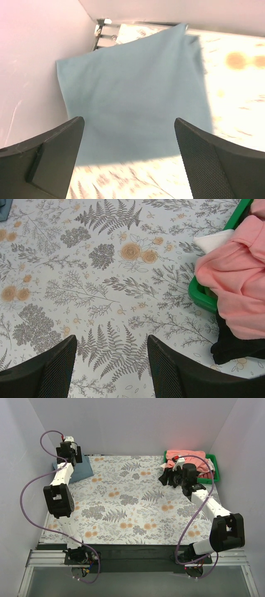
Distance from the end of the fingers to the pink cloth at (236,290), please. I need it in mm. Answer in JSON.
Answer:
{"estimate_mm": 163}
